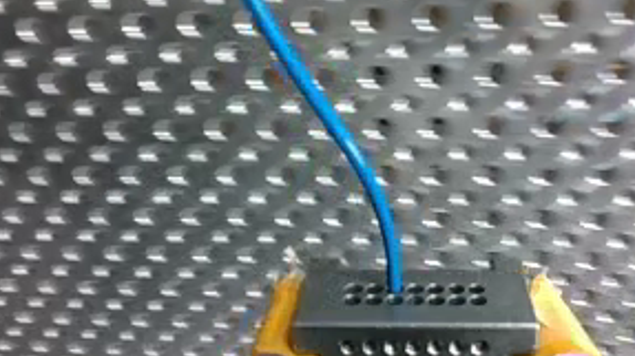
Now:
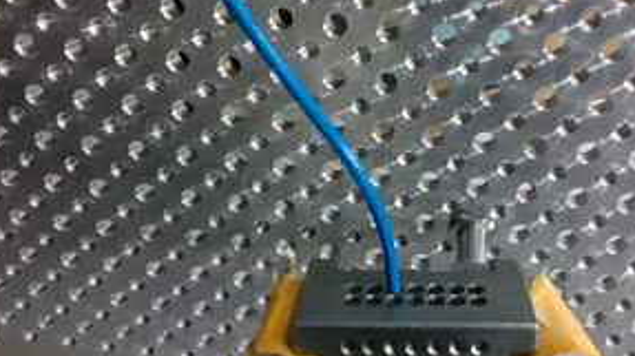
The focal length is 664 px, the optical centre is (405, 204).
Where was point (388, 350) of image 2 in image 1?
moved
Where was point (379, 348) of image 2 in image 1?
moved
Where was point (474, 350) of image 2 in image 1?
moved
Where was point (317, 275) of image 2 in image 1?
on the gripper
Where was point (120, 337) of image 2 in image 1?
out of view
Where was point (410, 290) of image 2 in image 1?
on the gripper
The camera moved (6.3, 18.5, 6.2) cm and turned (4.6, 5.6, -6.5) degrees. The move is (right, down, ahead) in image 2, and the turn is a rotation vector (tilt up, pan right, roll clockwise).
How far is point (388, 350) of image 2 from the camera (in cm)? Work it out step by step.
Same point in image 1: it moved, so can't triangulate
Estimated depth ≈ 12.0 cm
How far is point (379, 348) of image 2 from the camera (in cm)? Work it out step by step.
Same point in image 1: it moved, so can't triangulate
Estimated depth ≈ 12.0 cm
